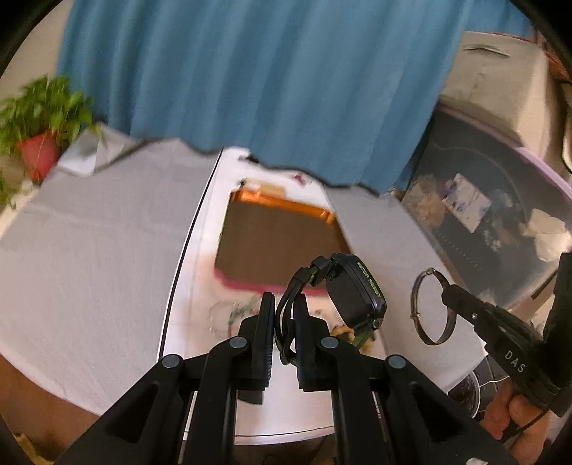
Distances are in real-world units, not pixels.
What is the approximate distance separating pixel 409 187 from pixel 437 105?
0.348m

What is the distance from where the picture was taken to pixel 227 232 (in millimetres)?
392

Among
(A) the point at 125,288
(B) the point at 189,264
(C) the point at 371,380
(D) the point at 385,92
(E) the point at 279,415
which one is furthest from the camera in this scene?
(D) the point at 385,92

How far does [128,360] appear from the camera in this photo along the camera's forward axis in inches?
7.19

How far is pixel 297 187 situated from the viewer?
1.992 ft

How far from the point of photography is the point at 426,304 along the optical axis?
396mm

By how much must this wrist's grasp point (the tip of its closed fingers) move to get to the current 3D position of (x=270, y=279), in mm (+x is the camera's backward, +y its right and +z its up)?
(-211, -21, -22)

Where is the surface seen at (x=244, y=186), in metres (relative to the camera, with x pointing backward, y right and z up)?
(-0.527, -0.097, 0.138)

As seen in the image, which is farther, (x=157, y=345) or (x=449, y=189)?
(x=449, y=189)

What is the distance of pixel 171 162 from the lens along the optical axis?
521mm

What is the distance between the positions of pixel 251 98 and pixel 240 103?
0.033m

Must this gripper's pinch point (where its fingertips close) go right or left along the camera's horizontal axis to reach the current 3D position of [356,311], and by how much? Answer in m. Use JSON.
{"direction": "right", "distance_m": 0.042}

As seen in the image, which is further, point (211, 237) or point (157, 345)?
point (211, 237)

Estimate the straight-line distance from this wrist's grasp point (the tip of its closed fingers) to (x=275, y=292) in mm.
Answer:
190

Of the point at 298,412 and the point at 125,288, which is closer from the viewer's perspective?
the point at 298,412

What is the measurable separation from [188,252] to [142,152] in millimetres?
444

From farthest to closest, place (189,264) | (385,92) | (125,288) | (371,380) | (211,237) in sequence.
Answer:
(385,92) > (211,237) > (189,264) > (125,288) > (371,380)

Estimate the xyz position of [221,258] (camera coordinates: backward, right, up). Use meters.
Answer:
(-0.344, -0.101, -0.025)

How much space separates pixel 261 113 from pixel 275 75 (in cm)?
12.3

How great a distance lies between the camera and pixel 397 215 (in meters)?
0.674

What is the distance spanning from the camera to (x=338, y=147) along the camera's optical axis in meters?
0.573

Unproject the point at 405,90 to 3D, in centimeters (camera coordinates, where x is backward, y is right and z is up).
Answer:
(-47.4, 36.8, 46.4)

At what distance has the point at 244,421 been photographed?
179mm

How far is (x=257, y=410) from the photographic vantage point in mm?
193

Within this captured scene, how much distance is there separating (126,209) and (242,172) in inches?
13.03

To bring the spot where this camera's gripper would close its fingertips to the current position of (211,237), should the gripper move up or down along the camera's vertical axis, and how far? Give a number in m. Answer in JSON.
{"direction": "up", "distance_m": 0.044}

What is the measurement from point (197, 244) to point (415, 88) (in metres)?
0.739
